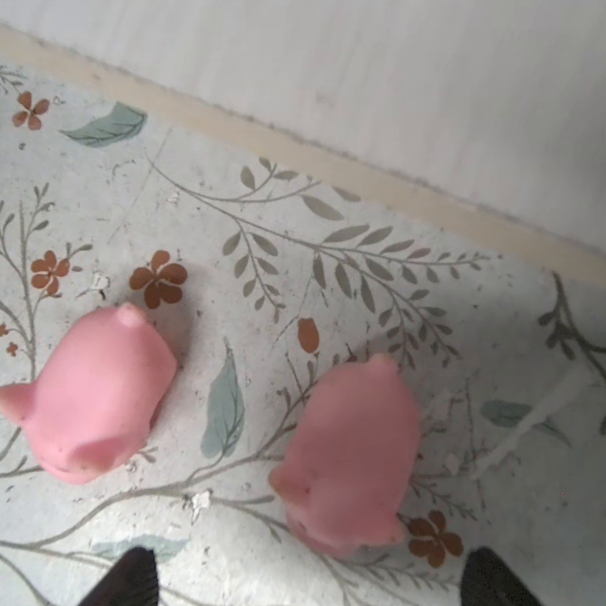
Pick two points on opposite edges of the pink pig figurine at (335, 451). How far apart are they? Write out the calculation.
Physical span: about 3.0 cm
Opposite edges: (289, 444), (413, 464)
Span in the image = sqrt((413 - 289)^2 + (464 - 444)^2) = 126 px
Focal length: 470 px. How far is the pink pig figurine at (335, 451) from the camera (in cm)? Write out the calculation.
Depth = focal length * physical span / span in the image = 470 * 3.0 / 126 = 11.2 cm
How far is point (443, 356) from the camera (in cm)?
13.2
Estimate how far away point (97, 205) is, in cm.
14.7
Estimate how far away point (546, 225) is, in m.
0.07
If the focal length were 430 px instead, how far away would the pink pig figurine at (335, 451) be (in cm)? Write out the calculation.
Depth = focal length * physical span / span in the image = 430 * 3.0 / 126 = 10.2 cm
